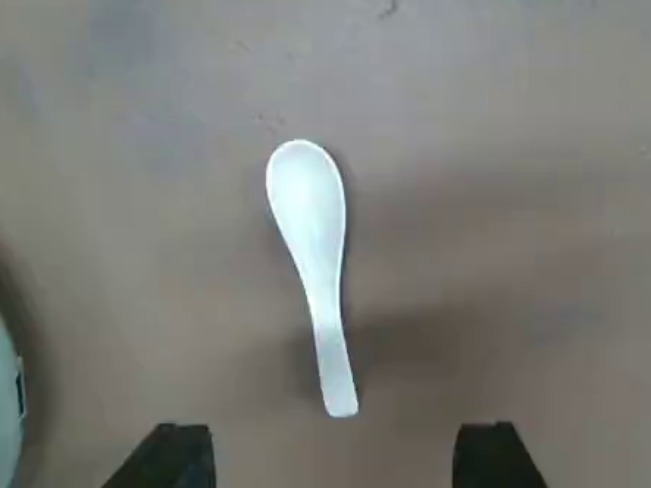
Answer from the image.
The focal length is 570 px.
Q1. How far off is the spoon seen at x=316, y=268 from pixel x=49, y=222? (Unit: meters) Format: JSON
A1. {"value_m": 0.137}

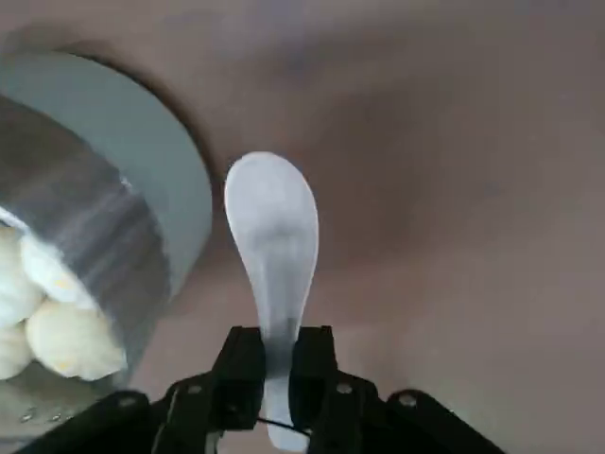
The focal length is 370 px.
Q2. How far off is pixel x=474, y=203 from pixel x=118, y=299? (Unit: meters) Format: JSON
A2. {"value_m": 0.338}

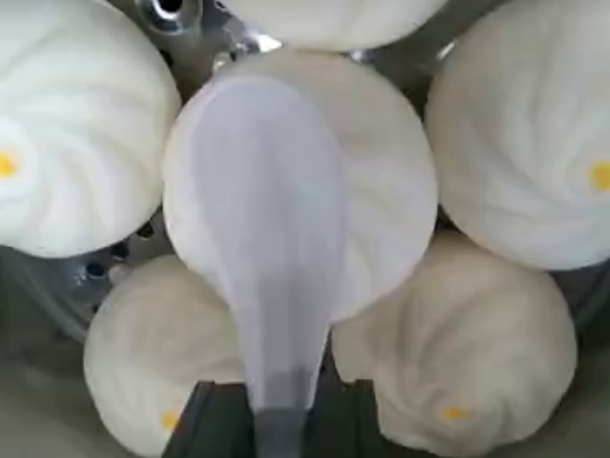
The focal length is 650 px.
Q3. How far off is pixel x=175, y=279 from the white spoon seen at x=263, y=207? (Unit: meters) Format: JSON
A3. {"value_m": 0.076}

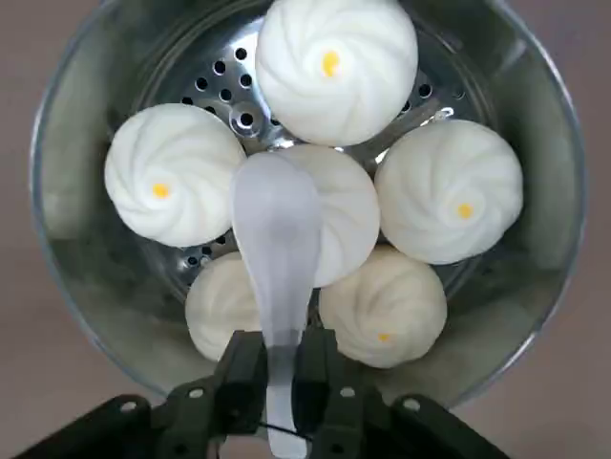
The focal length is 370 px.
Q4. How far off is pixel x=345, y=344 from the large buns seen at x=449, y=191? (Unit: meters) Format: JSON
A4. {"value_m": 0.107}

